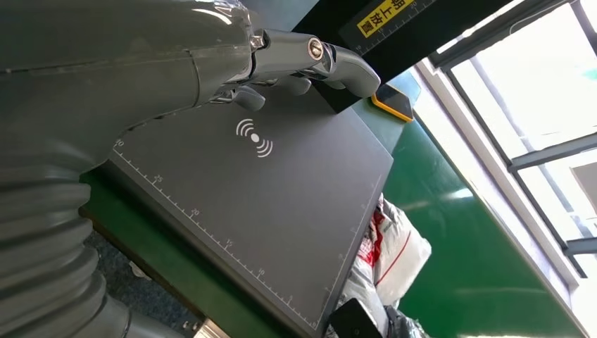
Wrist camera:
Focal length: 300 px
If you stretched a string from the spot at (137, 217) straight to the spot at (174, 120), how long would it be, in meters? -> about 0.10 metres
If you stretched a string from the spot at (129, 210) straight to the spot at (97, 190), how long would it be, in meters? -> about 0.03 metres
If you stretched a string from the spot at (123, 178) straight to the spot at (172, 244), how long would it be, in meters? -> about 0.08 metres
